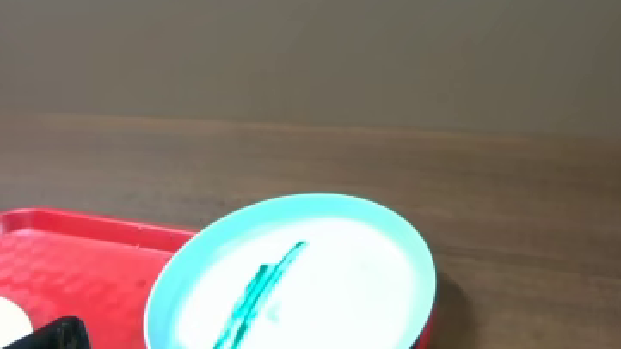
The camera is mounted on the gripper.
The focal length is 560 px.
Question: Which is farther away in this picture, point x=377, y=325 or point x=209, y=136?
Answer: point x=209, y=136

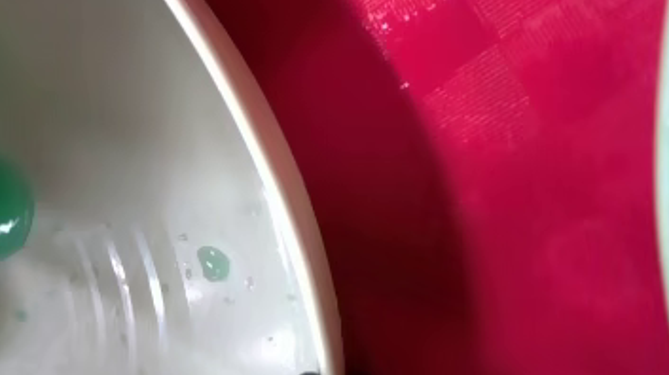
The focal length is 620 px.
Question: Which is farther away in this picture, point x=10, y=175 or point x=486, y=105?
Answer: point x=10, y=175

